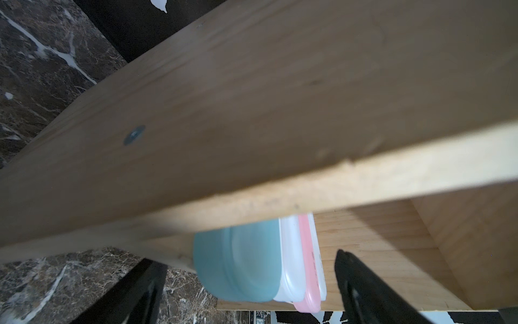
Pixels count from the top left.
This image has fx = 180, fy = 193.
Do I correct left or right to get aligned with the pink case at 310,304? right
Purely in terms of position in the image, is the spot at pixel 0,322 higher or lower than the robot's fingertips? lower
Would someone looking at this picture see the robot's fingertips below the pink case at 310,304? no
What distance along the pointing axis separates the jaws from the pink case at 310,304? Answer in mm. 42
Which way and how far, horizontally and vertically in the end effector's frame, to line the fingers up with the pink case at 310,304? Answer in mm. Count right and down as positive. [59, 126]
